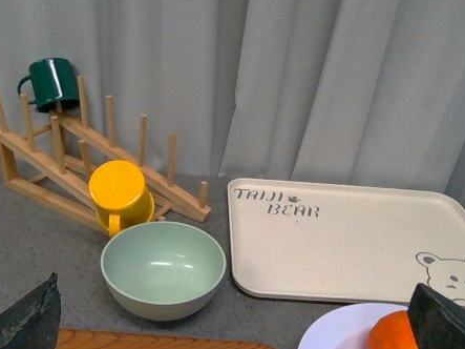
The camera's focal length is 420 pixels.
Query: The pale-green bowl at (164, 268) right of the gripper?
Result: no
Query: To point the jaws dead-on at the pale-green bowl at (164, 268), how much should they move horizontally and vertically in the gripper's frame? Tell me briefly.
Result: You'd move 0.045 m left and 0.244 m down.
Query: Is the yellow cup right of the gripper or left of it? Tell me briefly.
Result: Left, as far as I can tell.
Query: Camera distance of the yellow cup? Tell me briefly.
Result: The yellow cup sits about 0.493 m away.
